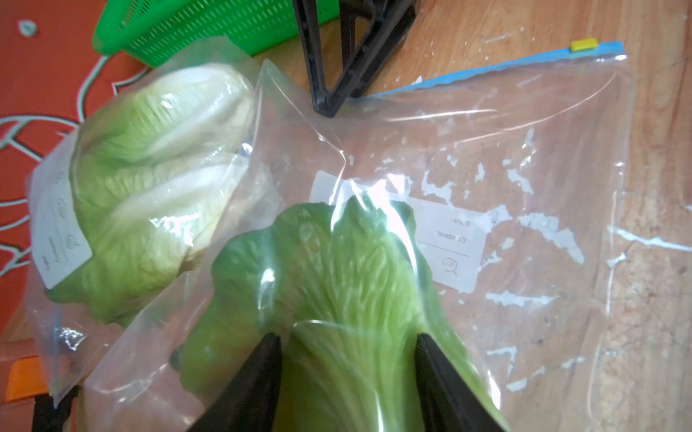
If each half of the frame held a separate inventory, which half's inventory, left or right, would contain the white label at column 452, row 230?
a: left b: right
b

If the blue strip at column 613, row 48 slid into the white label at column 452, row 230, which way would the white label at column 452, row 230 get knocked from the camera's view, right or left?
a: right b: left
b

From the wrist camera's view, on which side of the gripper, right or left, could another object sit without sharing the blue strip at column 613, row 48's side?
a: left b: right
a

